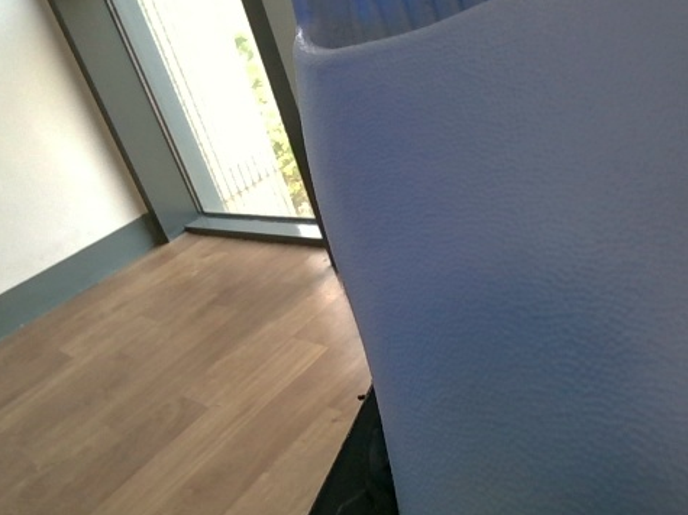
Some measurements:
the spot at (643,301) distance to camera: 6.1 cm
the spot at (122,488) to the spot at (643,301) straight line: 115.2 cm
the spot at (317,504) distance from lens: 6.9 cm
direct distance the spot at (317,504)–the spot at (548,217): 4.3 cm
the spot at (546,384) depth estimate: 6.4 cm
